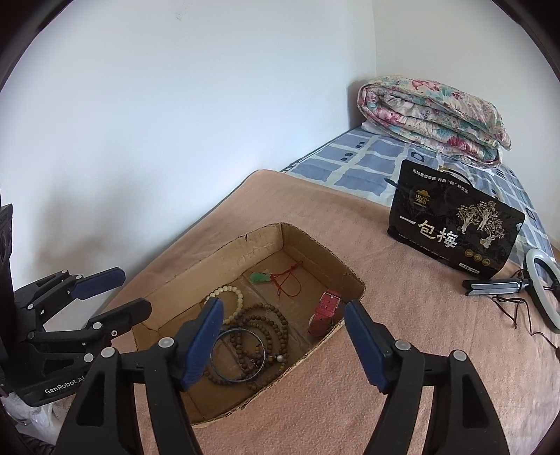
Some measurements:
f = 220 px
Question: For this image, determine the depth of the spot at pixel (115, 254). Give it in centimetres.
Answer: Approximately 31.3cm

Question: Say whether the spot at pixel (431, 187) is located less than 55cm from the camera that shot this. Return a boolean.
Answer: True

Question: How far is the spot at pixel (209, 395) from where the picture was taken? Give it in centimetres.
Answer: Approximately 20.0cm

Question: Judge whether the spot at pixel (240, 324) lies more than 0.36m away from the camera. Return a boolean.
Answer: False

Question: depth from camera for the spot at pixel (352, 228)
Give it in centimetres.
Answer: Approximately 39.0cm

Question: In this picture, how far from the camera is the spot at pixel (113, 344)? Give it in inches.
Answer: Approximately 9.7in

